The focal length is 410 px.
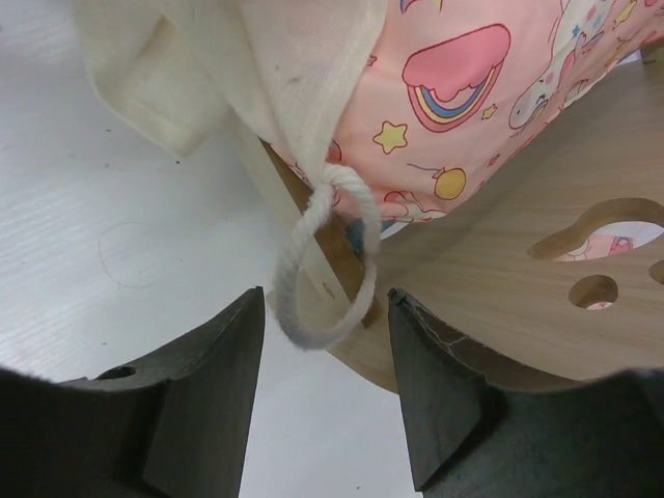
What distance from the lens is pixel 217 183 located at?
10.41 inches

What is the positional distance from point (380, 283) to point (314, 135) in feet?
0.357

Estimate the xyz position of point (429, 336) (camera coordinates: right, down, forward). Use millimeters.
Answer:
(23, 21, 97)

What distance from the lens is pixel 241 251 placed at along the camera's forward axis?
27.5cm

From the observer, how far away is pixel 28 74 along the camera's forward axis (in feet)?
0.709

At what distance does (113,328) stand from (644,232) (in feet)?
0.919

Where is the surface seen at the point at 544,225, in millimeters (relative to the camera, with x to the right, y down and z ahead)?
(96, -11, 183)

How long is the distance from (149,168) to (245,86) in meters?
0.148

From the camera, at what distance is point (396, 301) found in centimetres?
13.1

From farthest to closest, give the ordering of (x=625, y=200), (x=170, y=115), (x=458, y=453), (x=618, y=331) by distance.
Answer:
(x=625, y=200) → (x=170, y=115) → (x=618, y=331) → (x=458, y=453)

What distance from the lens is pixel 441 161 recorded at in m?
0.140

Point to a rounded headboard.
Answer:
(519, 260)

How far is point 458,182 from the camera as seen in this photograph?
0.152 m

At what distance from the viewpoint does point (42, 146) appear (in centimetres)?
22.2

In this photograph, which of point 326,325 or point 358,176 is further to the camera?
point 326,325

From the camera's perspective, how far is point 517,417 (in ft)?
0.160

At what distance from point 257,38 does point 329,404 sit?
0.887 ft

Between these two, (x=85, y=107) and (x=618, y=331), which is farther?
(x=85, y=107)
